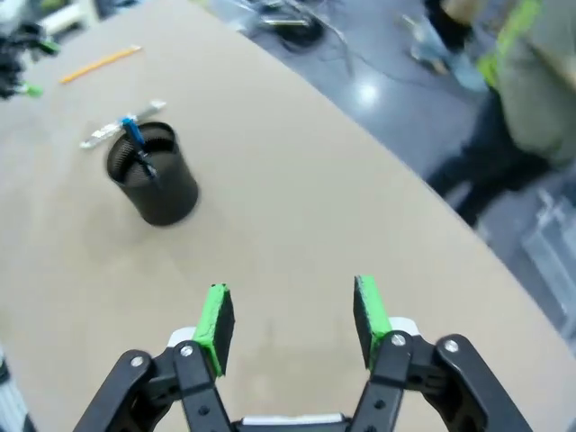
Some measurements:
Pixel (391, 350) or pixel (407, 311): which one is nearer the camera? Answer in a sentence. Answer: Weighing pixel (391, 350) against pixel (407, 311) for camera distance, the nearer is pixel (391, 350).
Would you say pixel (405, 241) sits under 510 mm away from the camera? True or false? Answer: True
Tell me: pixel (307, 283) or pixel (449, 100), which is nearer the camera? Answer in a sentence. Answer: The nearer to the camera, of pixel (307, 283) and pixel (449, 100), is pixel (307, 283).
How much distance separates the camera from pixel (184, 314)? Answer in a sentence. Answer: Along the camera's viewing axis, pixel (184, 314) is 302 mm out.
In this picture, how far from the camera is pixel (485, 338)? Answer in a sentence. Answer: Looking through the camera, pixel (485, 338) is about 278 mm away.
